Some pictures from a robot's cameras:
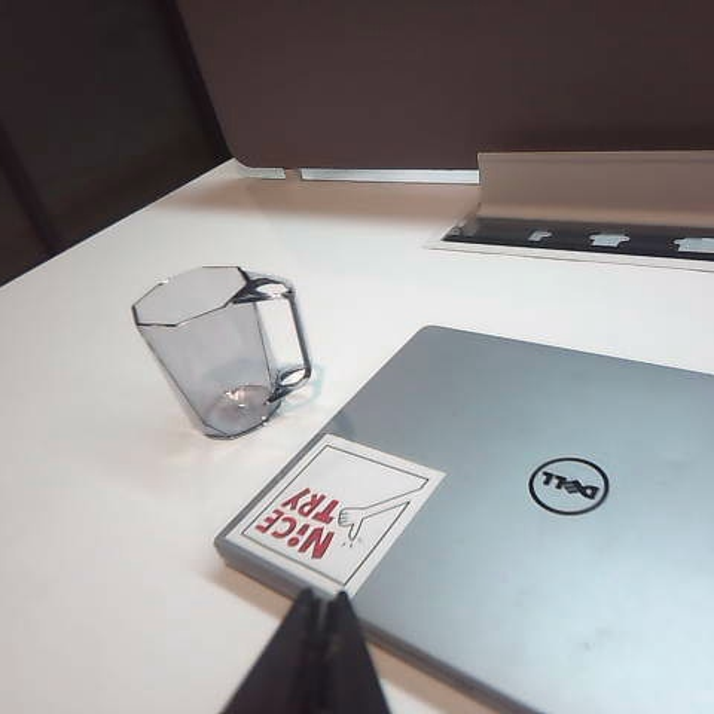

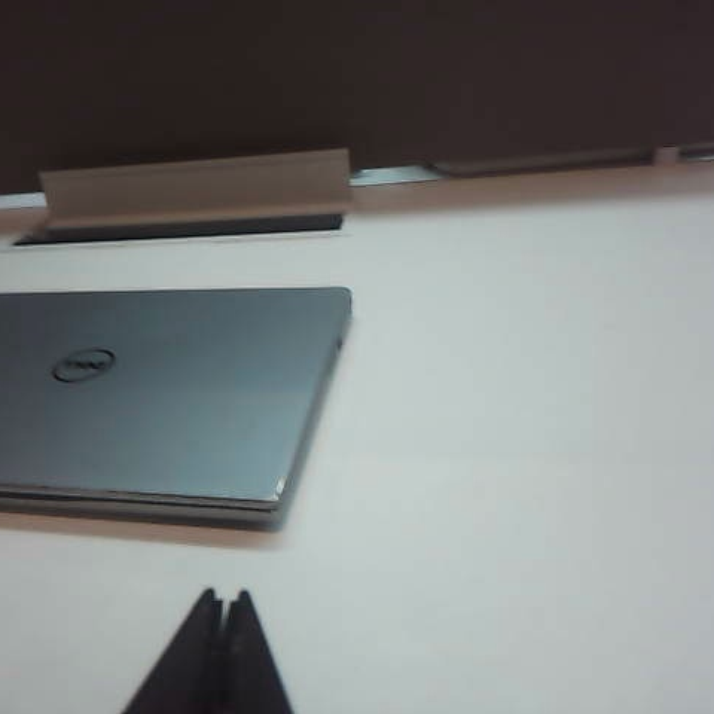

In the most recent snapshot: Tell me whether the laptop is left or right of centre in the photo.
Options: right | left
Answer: left
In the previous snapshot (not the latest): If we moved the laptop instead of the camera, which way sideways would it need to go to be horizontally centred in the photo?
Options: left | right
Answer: left
